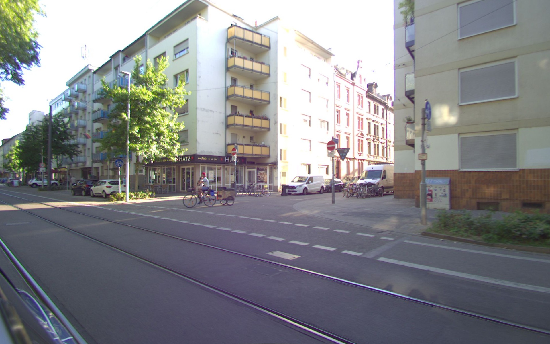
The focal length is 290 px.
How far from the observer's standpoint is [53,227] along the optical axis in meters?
8.76

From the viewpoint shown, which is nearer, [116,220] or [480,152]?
[116,220]

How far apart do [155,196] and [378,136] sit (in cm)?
3835

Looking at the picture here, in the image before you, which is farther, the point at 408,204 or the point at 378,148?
the point at 378,148

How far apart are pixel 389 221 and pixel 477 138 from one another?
602cm

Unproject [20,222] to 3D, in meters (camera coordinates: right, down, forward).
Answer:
(-8.51, 1.70, 9.71)

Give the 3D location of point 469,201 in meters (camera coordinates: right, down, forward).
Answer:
(8.29, 1.23, 11.91)

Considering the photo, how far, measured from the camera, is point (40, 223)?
31.1 feet

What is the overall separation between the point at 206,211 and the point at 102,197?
15878 millimetres

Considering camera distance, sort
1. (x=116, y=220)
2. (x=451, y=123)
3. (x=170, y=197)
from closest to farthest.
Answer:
(x=116, y=220)
(x=451, y=123)
(x=170, y=197)

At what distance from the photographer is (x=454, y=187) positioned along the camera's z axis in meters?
12.3

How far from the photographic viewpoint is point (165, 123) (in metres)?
20.9

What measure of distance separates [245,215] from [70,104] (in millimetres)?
54810

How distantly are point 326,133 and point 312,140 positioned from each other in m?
3.47

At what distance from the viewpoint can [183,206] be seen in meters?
14.9

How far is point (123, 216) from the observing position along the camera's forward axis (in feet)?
36.7

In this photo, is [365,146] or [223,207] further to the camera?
[365,146]

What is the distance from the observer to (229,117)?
1084 inches

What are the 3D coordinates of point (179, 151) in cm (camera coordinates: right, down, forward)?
(-739, -156, 2317)

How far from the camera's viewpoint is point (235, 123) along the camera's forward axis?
1072 inches

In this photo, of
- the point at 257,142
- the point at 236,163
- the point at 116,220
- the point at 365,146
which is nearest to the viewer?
the point at 116,220

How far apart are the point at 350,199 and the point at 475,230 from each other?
10710 mm

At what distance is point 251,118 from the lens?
28278 mm
